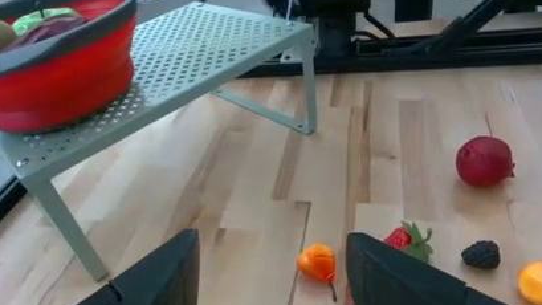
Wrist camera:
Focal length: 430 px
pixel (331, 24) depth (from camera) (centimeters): 62.4
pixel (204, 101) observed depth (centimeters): 64.4
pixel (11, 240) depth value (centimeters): 44.9
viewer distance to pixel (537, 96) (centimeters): 53.8
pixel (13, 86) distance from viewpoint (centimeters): 29.1
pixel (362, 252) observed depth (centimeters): 9.5
